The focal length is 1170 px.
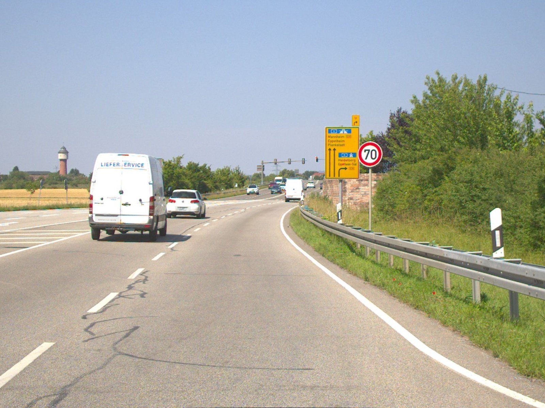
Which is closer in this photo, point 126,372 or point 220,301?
point 126,372

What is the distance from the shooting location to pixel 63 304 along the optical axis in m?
15.5

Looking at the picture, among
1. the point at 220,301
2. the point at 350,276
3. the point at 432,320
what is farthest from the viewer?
the point at 350,276

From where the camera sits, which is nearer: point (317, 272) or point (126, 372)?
point (126, 372)

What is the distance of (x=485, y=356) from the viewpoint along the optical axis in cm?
1103

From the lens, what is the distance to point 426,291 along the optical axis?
1702cm

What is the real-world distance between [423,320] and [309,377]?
15.6 ft

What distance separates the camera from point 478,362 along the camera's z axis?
10.5 m

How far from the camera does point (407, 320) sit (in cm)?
1419

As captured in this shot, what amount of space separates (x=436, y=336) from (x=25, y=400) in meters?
5.30

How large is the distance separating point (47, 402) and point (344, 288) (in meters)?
11.0

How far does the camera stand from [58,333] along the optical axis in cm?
1229

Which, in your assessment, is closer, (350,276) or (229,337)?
(229,337)

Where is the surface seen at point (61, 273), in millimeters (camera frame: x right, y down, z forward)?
(-3777, 1240, 20837)

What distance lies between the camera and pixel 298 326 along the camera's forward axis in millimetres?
13323

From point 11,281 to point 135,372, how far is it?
32.4ft

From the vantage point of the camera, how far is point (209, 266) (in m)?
24.1

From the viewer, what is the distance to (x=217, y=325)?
13325mm

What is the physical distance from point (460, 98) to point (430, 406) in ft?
130

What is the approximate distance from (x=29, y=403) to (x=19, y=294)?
28.6ft

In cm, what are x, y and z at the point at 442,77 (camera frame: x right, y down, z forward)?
(843, -623, 5767)

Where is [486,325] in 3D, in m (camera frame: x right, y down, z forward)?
(2.38, 1.35, 12.96)

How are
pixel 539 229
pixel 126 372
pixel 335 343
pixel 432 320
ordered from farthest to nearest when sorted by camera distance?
pixel 539 229
pixel 432 320
pixel 335 343
pixel 126 372
